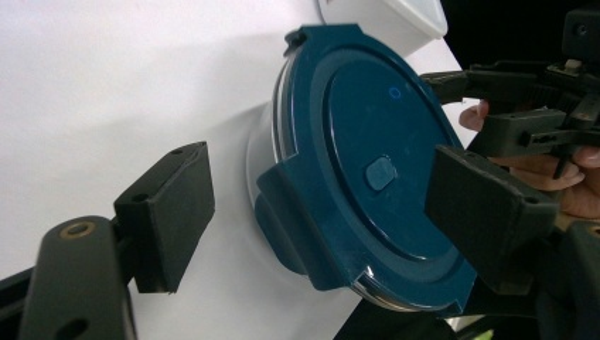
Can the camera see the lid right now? yes
